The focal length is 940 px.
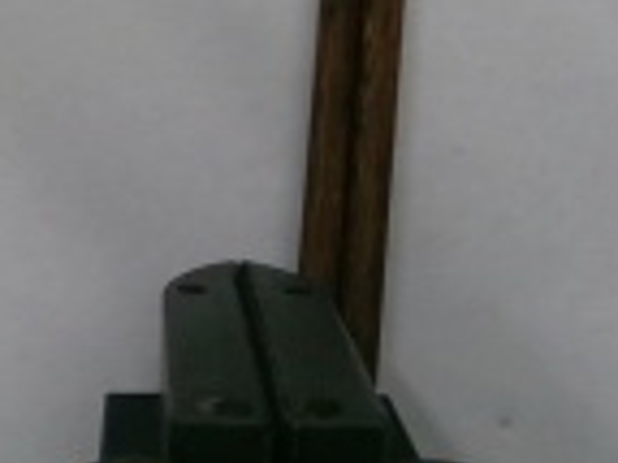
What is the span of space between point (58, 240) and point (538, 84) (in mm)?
66

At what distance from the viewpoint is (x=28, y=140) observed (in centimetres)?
11.4

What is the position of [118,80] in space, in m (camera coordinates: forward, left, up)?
(0.119, 0.025, 0.019)

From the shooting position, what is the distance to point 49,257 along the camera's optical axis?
11.0 centimetres

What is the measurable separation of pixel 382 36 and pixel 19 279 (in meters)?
0.06

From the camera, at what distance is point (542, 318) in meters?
0.12

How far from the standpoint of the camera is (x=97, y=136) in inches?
4.57

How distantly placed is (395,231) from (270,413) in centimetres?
5.1

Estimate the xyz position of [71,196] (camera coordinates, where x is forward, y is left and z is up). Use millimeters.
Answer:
(113, 29, 4)

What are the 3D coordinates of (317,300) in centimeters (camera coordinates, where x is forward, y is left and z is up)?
(9.1, 0.0, -0.7)

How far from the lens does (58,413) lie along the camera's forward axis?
10.4 cm

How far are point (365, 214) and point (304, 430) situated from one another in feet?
0.17

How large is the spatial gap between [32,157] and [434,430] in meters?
0.06

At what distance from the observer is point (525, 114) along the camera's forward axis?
13.0 centimetres

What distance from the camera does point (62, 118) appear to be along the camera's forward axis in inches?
4.57

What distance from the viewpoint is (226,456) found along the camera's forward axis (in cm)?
7.2

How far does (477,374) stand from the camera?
0.12m
